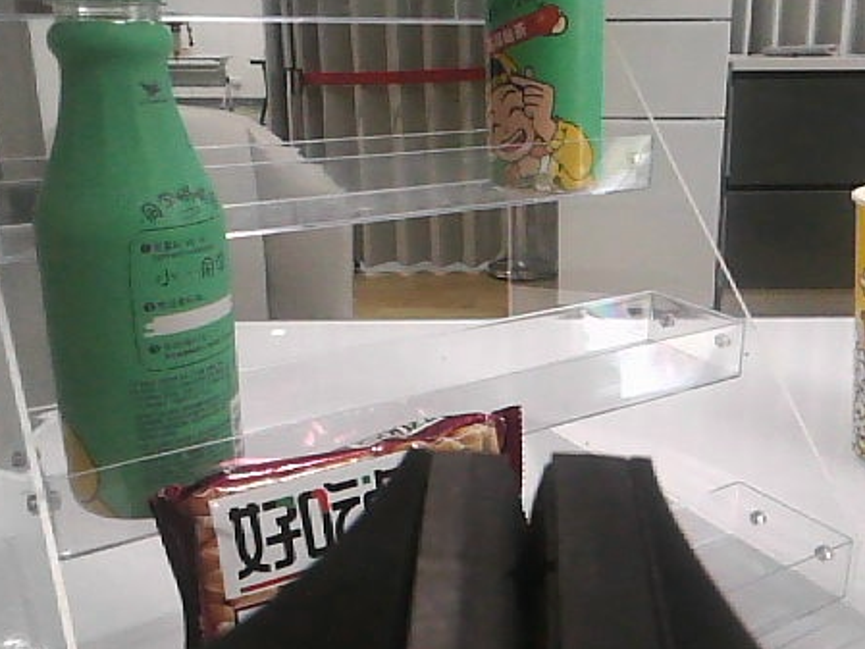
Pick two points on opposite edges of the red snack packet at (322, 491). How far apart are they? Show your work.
Real size ≈ 12.7 cm
Endpoints: (174, 572), (469, 412)
Size in pixels = sqrt((469 - 174)^2 + (572 - 412)^2) = 336 px
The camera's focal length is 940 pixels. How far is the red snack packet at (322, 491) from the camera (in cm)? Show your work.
Distance from the camera = focal length * real size / size in pixels = 940 * 12.7 / 336 = 35.5 cm
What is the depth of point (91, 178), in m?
0.325
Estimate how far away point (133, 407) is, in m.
0.343
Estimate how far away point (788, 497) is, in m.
0.595
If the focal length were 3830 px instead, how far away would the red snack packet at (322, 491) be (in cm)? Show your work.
Distance from the camera = focal length * real size / size in pixels = 3830 * 12.7 / 336 = 144.8 cm
